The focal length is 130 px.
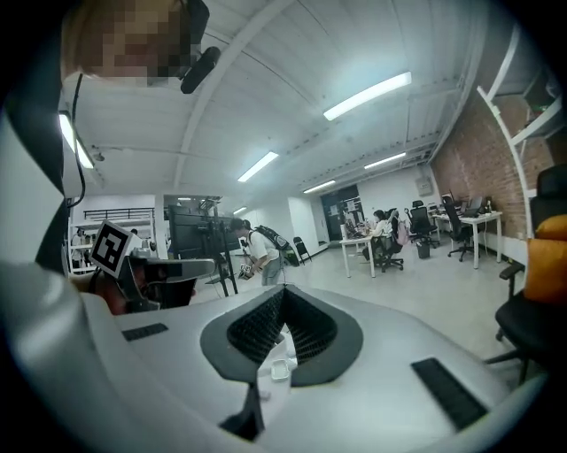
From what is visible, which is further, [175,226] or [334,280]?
[334,280]

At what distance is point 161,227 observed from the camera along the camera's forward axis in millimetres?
2547

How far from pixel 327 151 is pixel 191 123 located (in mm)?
2839

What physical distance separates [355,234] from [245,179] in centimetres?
256.7

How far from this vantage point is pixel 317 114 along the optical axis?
1802 mm

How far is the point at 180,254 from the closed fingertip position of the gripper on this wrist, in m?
1.784

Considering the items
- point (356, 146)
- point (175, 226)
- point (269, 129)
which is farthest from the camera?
point (356, 146)

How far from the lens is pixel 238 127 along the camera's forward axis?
181.9 centimetres

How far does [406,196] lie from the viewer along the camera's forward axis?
3.564 m

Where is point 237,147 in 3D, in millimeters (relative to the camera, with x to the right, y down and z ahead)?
(-928, -1427, 2289)

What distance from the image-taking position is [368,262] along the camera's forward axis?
115.84 inches

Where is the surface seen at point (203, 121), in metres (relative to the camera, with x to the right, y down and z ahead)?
(-1.213, -1.466, 1.497)

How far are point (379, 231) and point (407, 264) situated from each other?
97.9 cm

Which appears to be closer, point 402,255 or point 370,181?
point 402,255

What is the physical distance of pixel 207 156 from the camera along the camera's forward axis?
2298mm

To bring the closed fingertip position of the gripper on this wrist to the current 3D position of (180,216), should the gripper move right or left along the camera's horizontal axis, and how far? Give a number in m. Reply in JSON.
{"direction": "left", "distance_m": 1.345}

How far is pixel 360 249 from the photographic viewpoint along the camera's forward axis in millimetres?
3158

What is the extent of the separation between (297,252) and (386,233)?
2.873m

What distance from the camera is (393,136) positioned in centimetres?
240.1

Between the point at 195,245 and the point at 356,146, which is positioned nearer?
the point at 195,245

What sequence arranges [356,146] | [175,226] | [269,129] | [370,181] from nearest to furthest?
[175,226], [269,129], [356,146], [370,181]

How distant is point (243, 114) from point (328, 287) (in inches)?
124.31

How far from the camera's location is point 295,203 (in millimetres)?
4881

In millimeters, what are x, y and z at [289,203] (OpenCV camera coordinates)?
(97, -656, 4626)

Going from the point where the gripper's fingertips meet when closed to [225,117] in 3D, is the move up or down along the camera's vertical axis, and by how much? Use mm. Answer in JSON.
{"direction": "up", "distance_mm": 1565}

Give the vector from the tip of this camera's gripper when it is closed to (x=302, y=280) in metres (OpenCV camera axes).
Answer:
(0.365, 1.266, 2.725)

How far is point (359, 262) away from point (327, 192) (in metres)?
3.171
